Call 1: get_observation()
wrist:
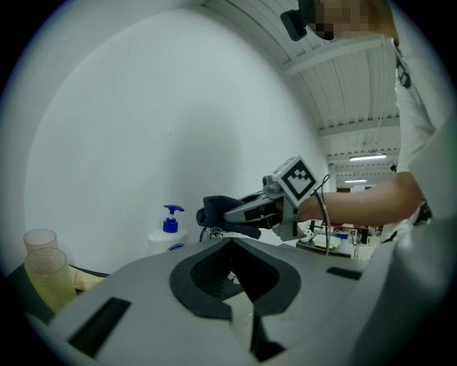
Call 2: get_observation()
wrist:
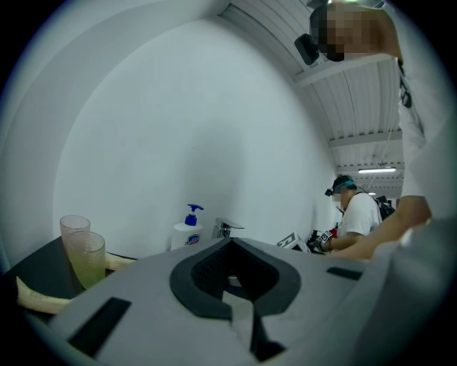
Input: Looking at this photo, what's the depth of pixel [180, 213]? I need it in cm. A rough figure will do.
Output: 31
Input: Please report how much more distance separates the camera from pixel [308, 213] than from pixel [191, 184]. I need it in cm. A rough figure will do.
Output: 55
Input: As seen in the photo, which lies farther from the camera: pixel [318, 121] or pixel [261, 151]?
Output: pixel [318, 121]
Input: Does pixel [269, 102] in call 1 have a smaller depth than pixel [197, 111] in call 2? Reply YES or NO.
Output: NO.
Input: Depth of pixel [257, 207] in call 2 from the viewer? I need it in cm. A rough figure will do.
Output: 49
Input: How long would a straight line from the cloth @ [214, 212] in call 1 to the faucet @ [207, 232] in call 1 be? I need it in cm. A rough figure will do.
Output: 8
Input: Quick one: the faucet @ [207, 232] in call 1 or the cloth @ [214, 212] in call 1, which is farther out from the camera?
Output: faucet
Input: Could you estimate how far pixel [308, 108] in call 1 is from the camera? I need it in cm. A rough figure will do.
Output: 148
